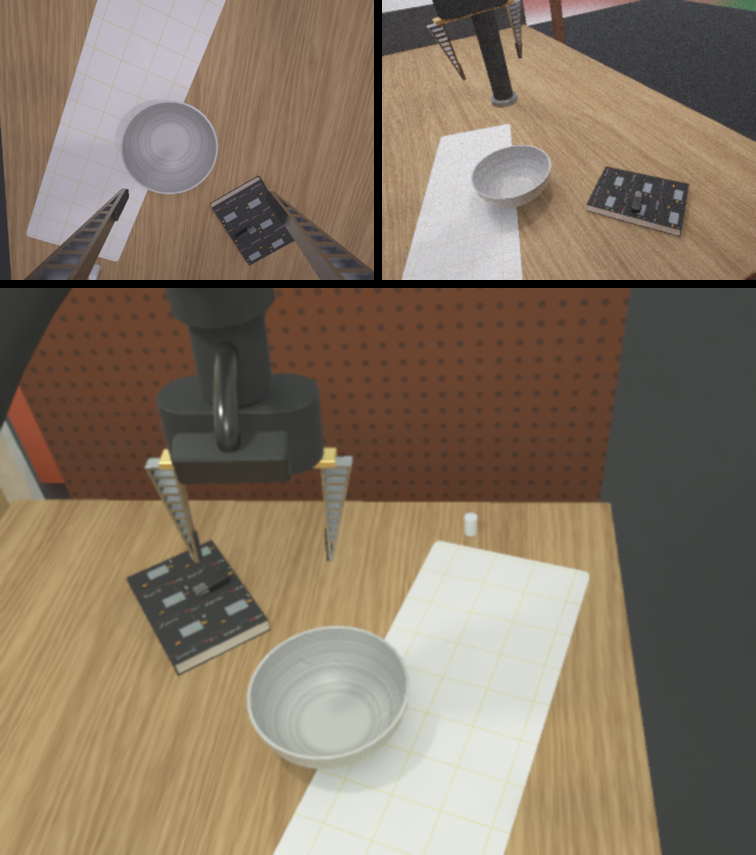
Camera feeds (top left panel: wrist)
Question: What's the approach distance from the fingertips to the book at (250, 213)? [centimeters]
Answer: Around 24.9 cm.

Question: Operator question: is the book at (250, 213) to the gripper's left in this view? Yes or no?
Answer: No.

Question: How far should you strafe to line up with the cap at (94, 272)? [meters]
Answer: Left 0.204 m.

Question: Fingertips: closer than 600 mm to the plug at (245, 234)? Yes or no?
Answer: Yes.

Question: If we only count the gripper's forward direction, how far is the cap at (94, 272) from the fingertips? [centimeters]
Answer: Around 21.7 cm.

